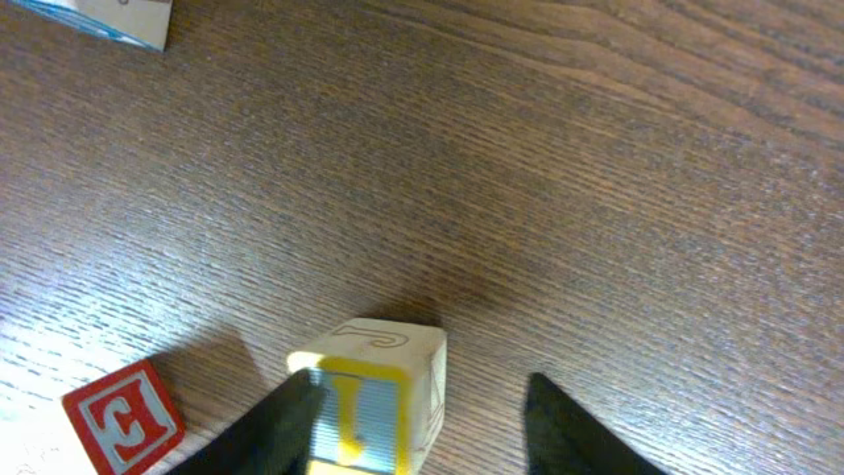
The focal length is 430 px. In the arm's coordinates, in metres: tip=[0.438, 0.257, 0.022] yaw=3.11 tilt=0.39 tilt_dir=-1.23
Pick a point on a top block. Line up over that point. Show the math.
Top block: pixel (376, 360)
Spot straight below the gripper: (417, 393)
Offset right in the image: about -0.008 m
Offset up in the image: about 0.008 m
Image right, in the arm's axes = (cos(yaw), sin(yaw)) = (cos(3.11), sin(3.11)) = (-1.000, 0.032)
Image up, in the arm's axes = (-sin(yaw), cos(yaw)) = (-0.032, -1.000)
Move = offset right * image right + offset up * image up = -0.008 * (-1.000, 0.032) + 0.008 * (-0.032, -1.000) = (0.008, -0.008) m
Goal = tip + move = (0.438, 0.257) + (0.008, -0.008) = (0.446, 0.249) m
Length of the move = sqrt(0.008^2 + (-0.008)^2) = 0.011 m
Lined up already (within 0.02 m)? 0.011 < 0.02, so yes
